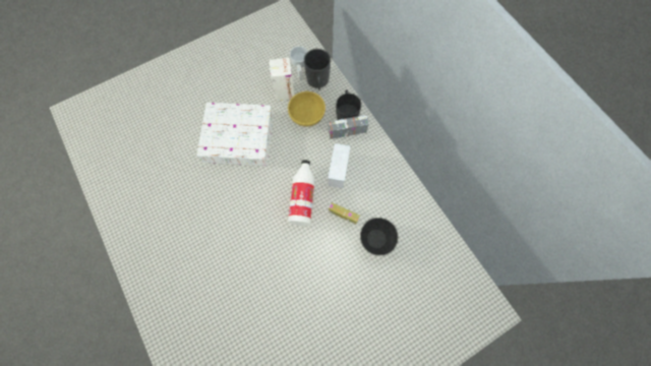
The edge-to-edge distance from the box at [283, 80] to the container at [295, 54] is 6.8 cm.
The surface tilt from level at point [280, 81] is 90 degrees.
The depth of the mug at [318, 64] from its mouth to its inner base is 10.3 cm.
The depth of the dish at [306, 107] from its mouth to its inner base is 3.7 cm.
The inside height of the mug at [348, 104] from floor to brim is 6.8 cm.
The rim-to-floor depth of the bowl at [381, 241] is 5.2 cm.
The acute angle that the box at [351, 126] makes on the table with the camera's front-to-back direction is 79 degrees.
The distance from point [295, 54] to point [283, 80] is 22.2 cm.
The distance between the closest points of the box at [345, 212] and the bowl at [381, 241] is 2.1 cm.
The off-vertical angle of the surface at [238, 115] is 90 degrees.
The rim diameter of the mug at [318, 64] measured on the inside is 8.5 cm.
